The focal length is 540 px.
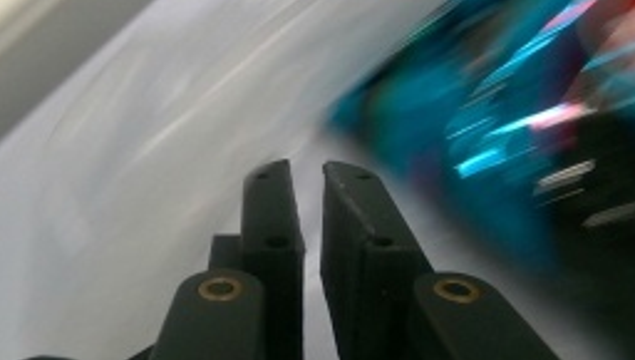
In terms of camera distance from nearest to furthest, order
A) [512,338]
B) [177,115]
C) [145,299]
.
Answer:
1. [512,338]
2. [145,299]
3. [177,115]

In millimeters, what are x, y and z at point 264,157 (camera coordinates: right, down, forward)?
(-16, -6, 159)

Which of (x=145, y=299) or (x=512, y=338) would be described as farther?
(x=145, y=299)

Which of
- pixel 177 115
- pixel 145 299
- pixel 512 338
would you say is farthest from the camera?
pixel 177 115

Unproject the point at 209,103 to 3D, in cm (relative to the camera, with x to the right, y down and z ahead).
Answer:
(-3.3, -2.3, 16.1)

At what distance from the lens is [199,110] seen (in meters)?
0.16

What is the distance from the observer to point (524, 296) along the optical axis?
151 mm

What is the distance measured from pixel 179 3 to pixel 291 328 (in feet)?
0.41

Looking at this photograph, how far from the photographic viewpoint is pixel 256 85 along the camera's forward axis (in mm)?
167

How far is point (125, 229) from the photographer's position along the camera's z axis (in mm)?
142

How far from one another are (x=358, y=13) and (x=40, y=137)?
0.11 meters

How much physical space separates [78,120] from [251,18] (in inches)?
2.50

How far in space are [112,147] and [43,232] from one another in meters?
0.03

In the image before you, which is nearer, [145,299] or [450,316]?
[450,316]

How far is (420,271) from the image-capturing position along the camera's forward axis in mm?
83

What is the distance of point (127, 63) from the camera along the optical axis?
16.1 cm

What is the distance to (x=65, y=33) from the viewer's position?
160 millimetres

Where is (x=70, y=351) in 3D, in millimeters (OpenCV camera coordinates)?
(-63, 43, 128)

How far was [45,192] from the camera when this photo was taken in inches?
5.58

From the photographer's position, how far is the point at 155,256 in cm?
14.1

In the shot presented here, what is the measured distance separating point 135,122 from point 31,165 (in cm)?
3.1

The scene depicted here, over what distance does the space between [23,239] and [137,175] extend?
3.5cm

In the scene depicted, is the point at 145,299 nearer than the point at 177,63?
Yes
